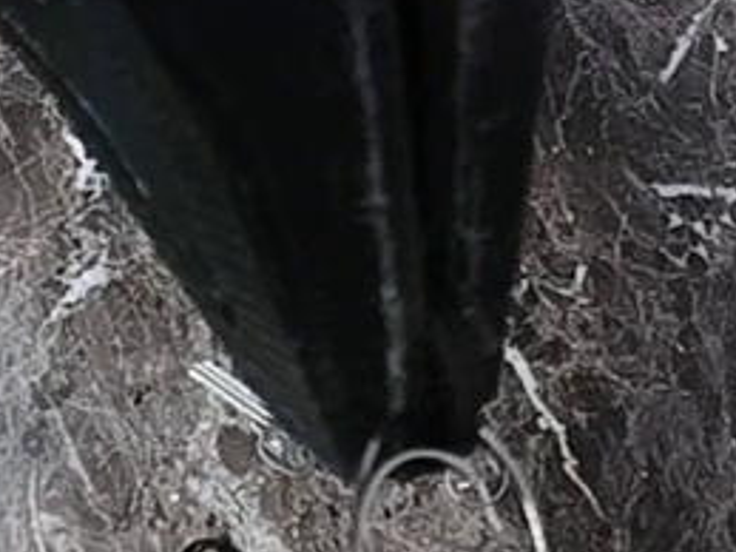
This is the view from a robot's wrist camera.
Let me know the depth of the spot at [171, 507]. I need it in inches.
11.7
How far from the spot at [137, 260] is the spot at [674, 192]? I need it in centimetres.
20.6
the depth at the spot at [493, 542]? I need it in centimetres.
30.6
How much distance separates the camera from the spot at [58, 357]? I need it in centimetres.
31.3
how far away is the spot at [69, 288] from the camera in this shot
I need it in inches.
12.8
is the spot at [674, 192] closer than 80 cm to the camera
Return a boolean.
true
